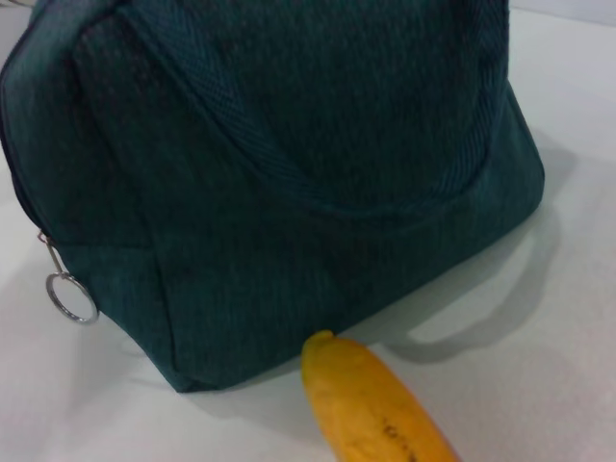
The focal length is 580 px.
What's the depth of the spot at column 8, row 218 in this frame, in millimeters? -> 504 mm
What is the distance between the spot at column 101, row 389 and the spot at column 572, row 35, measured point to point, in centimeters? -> 45.8 cm
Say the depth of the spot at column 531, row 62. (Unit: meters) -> 0.476 m
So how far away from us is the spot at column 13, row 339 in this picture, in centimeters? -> 37.5 cm
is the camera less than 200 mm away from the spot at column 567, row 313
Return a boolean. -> false
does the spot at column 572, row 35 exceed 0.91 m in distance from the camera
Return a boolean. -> false
